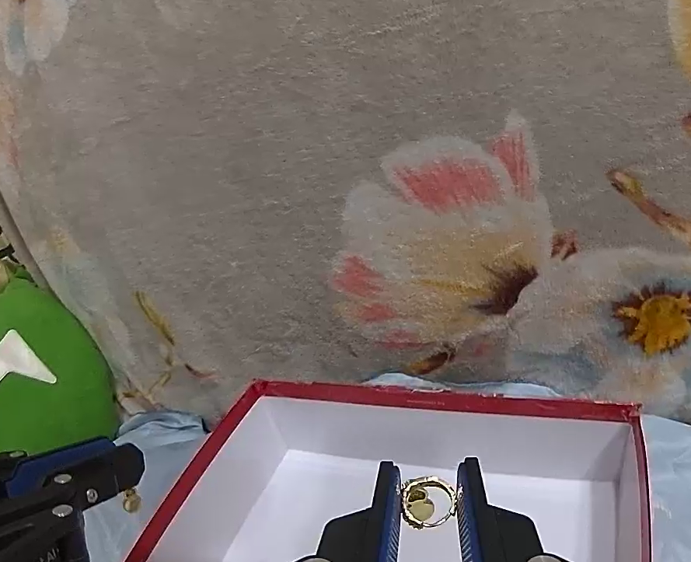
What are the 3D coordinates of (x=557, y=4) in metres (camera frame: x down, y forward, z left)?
(-0.167, 0.228, -0.112)

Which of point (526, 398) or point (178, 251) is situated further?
point (178, 251)

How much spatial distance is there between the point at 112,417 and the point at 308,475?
33.1cm

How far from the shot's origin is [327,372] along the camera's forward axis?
462 mm

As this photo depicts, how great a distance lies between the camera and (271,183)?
362 mm

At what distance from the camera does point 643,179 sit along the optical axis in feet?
0.861

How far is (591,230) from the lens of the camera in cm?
29.7

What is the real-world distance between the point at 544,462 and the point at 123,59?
1.571ft

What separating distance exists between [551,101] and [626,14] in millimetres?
76

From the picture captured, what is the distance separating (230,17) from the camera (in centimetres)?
29.9

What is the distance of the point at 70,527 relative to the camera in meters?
0.108

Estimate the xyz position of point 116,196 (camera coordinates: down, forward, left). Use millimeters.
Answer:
(-87, 421, 219)

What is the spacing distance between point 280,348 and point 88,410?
1.016ft

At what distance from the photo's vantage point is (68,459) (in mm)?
163

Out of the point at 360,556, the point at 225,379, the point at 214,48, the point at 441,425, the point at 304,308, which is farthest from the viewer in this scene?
the point at 225,379

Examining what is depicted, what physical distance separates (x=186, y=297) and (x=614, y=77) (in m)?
0.403

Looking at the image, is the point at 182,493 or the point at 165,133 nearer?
the point at 182,493

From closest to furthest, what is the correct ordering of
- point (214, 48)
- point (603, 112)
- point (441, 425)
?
point (603, 112) → point (214, 48) → point (441, 425)

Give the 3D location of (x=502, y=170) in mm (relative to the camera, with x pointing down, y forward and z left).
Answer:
(-74, 296, -98)

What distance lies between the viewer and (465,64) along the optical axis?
0.267 meters

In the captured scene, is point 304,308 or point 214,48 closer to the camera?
point 214,48

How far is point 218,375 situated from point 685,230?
1.495ft

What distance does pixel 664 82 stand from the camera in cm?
22.6
